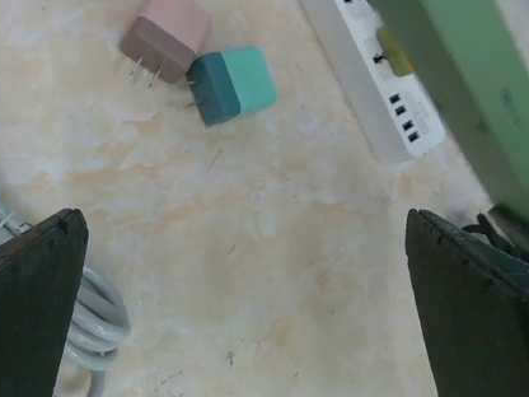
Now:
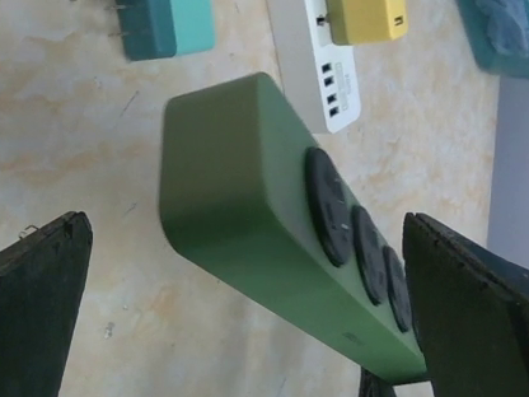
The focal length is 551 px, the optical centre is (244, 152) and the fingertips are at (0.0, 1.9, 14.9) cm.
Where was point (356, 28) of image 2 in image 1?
[413, 57]
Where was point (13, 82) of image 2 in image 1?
[116, 156]
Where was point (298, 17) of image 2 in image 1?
[355, 61]
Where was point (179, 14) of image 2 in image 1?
[238, 79]
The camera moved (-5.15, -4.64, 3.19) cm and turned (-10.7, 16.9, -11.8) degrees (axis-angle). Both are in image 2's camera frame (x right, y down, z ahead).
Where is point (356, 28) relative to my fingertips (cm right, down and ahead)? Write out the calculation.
Same point in image 1: (413, 57)
Lens distortion: small
Without the rotation = (413, 57) rotated by (10.7, -16.9, 11.8) degrees = (276, -25)
Disparity in x = 276 - 356 = -80 px
Pixels from centre = 276 - 244 = 32 px
Depth = (focal length × move right - pixels from centre × move ahead) / disparity = (551 × (-5.15) - 32 × 3.19) / (-80) = (-2837.65 - 102.08) / (-80) = -2939.73 / (-80) = 36.7 cm
Right of the camera = (x - centre x) × depth / focal length = (356 - 244) × 36.7 / 551 = 7.5 cm
Down from the camera = (y - centre y) × depth / focal length = (28 - 152) × 36.7 / 551 = -8.3 cm
From the fingertips = (right, down, depth) - fingertips = (7.5, -8.3, 36.7) - (0.0, 1.9, 14.9) = (7.5, -10.2, 21.8) cm
If I closed now, would that point be between the fingertips? no
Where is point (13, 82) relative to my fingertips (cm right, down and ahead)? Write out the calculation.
Same point in image 1: (116, 156)
Lens distortion: small
Without the rotation = (116, 156) rotated by (10.7, -16.9, 11.8) degrees = (-65, -3)
Disparity in y = -3 - 82 = -85 px
Pixels from centre = -3 - 152 = -155 px
Depth = (focal length × move down - pixels from centre × move ahead) / disparity = (551 × (-4.64) - (-155) × 3.19) / (-85) = (-2556.64 - (-494.45)) / (-85) = -2062.19 / (-85) = 24.3 cm
Right of the camera = (x - centre x) × depth / focal length = (13 - 244) × 24.3 / 551 = -10.2 cm
Down from the camera = (y - centre y) × depth / focal length = (82 - 152) × 24.3 / 551 = -3.1 cm
From the fingertips = (right, down, depth) - fingertips = (-10.2, -3.1, 24.3) - (0.0, 1.9, 14.9) = (-10.2, -5.0, 9.4) cm
If I closed now, would that point be between the fingertips? no
